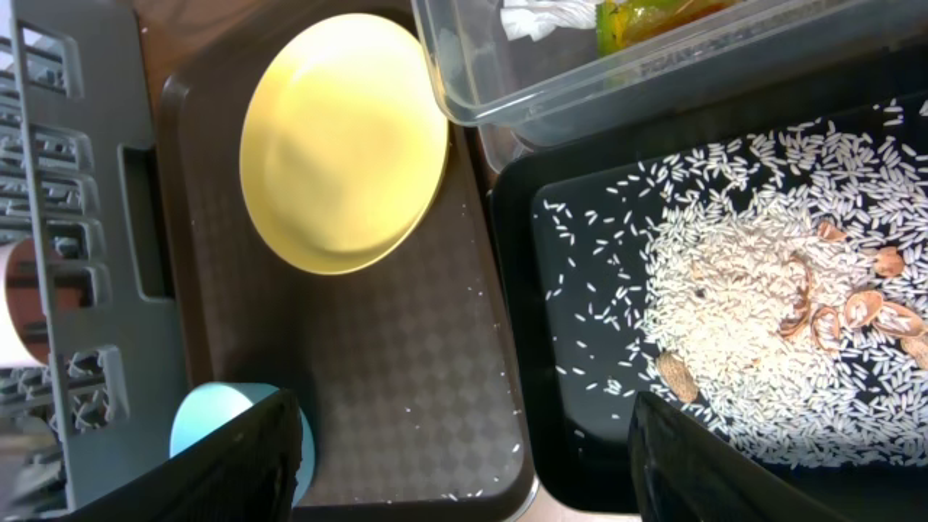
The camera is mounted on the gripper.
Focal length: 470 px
the yellow plate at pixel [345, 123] lateral displacement from the fingertips	0.087 metres to the left
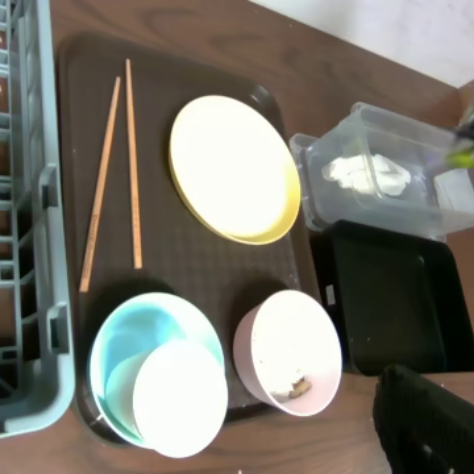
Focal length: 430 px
the light blue bowl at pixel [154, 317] lateral displacement from the fingertips	0.019 metres to the left
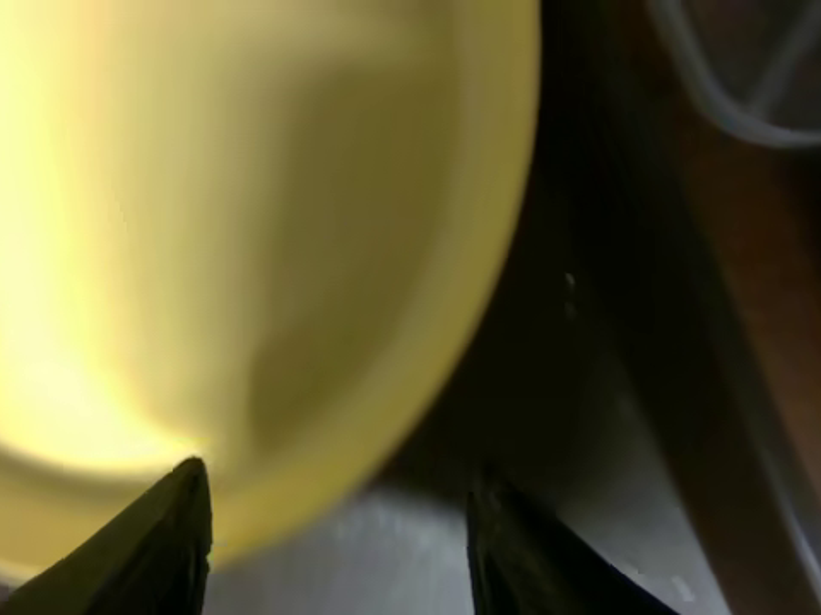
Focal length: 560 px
the yellow plate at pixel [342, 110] lateral displacement from the fingertips	0.002 metres to the right
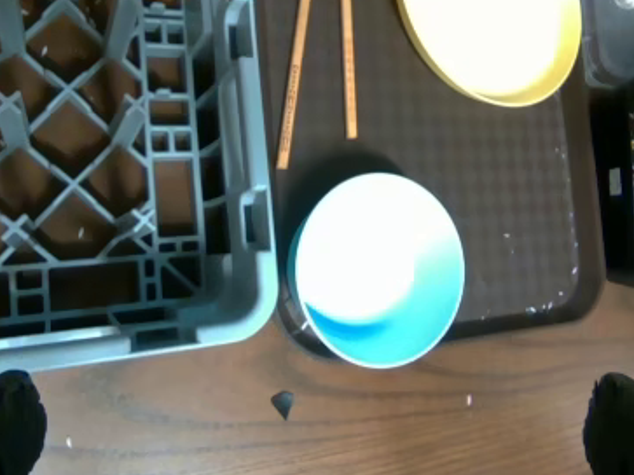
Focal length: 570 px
the grey dish rack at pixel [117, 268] lateral displacement from the fingertips	0.108 metres to the left
